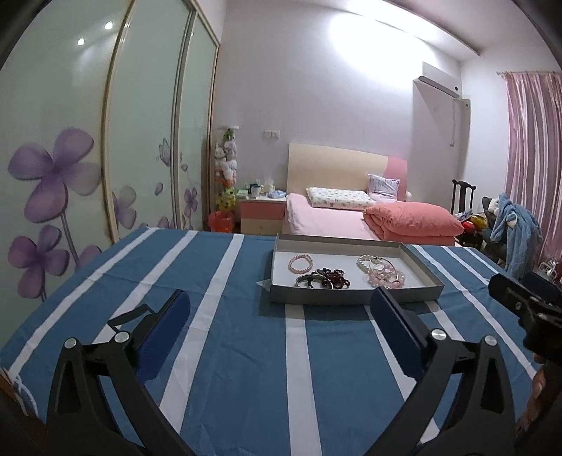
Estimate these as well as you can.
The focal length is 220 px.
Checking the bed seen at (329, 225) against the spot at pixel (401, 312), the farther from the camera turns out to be the bed seen at (329, 225).
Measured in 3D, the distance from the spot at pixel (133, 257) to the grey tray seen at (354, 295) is seventeen inches.
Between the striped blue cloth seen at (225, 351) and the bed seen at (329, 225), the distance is fifty-seven inches.
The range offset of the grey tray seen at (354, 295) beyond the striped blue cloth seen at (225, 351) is three inches.
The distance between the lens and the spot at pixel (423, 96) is seventy-nine inches.
